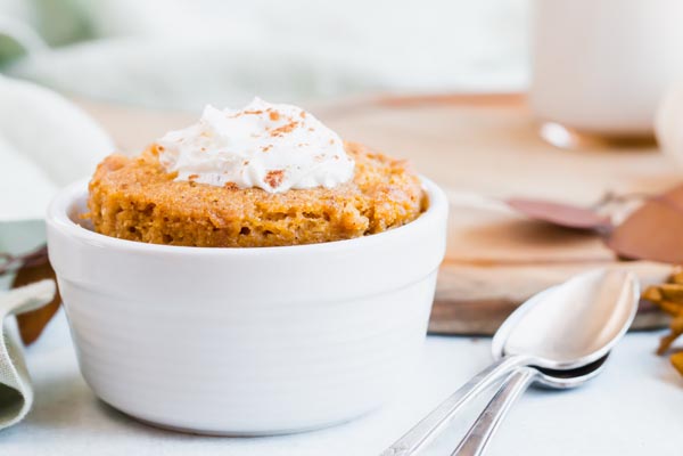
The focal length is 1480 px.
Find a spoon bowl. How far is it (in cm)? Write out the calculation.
Position in the image: (578, 317)
Edge pixels: (493, 356), (639, 290)
Size in the image = sqrt((639 - 493)**2 + (356 - 290)**2) = 160 px
True size ~ 4.2 cm
Depth = focal length * true size / size in the image = 1480 * 4.2 / 160 = 38.9 cm
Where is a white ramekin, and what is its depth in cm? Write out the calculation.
Position in the image: (245, 323)
Edge pixels: (71, 323), (426, 323)
Size in the image = 426 - 71 = 355 px
True size ~ 8.0 cm
Depth = focal length * true size / size in the image = 1480 * 8.0 / 355 = 33.4 cm
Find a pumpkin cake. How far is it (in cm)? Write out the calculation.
Position in the image: (254, 208)
Edge pixels: (88, 205), (425, 201)
Size in the image = sqrt((425 - 88)**2 + (205 - 201)**2) = 337 px
True size ~ 7.7 cm
Depth = focal length * true size / size in the image = 1480 * 7.7 / 337 = 33.8 cm
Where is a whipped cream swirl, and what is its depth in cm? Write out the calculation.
Position in the image: (256, 148)
Edge pixels: (156, 141), (352, 160)
Size in the image = sqrt((352 - 156)**2 + (160 - 141)**2) = 197 px
True size ~ 4.6 cm
Depth = focal length * true size / size in the image = 1480 * 4.6 / 197 = 34.6 cm
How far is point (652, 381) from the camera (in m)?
0.373
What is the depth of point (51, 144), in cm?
47.2
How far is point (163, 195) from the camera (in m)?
0.335
